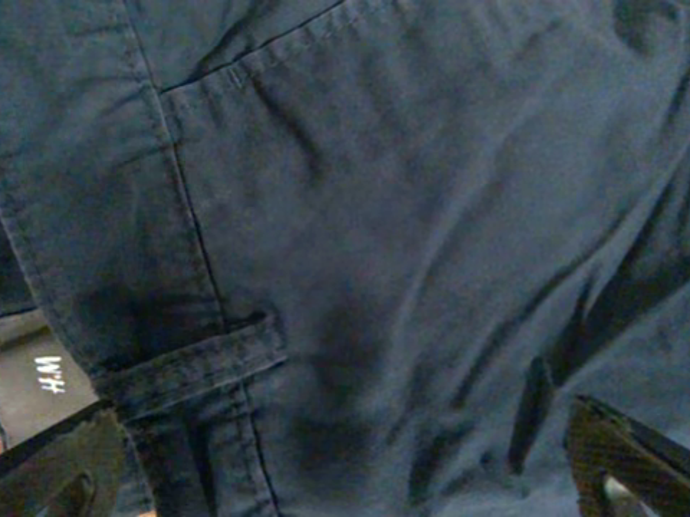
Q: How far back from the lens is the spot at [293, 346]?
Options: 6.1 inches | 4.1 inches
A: 6.1 inches
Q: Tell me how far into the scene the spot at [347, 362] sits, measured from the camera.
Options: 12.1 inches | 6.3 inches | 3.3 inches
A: 6.3 inches
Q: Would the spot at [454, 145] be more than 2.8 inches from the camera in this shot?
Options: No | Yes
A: Yes
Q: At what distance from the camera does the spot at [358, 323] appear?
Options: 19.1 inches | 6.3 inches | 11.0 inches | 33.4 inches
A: 6.3 inches
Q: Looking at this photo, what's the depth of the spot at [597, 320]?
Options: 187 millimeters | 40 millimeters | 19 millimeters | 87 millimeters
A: 187 millimeters
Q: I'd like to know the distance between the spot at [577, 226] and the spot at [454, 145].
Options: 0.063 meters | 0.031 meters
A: 0.063 meters
